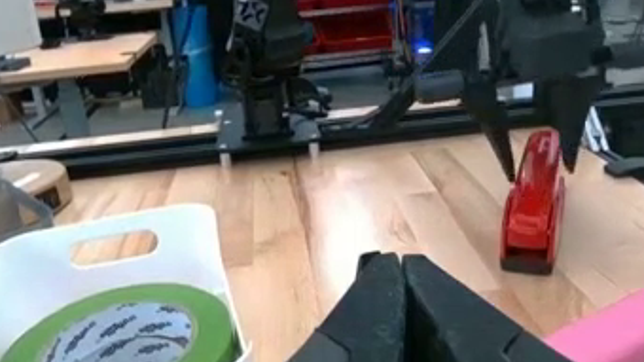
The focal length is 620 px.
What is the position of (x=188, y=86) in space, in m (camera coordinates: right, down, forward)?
(-0.877, -0.627, 4.099)

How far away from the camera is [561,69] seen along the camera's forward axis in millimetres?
417

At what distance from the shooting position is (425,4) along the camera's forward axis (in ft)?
12.31

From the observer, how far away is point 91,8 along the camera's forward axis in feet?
11.15

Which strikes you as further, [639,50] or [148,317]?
[639,50]

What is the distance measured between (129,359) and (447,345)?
29.9 cm

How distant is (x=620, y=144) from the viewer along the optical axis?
0.78 metres

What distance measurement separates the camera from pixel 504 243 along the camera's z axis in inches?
17.98

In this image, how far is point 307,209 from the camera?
0.60 metres

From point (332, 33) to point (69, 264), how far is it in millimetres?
3980

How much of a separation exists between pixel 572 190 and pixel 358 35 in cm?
380.0

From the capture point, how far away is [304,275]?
480mm

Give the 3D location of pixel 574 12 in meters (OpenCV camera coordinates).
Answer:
(0.180, -0.120, 0.426)

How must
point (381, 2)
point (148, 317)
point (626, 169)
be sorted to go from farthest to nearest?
point (381, 2) > point (626, 169) > point (148, 317)

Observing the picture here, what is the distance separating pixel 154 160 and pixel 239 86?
0.14 metres

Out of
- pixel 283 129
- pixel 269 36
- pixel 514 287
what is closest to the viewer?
pixel 514 287

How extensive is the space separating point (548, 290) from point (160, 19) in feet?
13.13

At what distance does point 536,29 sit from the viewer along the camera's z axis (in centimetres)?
42.0

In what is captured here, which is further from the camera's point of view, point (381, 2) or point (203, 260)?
point (381, 2)

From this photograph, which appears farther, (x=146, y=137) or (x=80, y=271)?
(x=146, y=137)

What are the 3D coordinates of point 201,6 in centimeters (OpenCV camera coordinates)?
(-84.3, -123.1, 436.1)

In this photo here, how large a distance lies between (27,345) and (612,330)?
29.1 centimetres

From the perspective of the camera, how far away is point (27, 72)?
204.9 cm
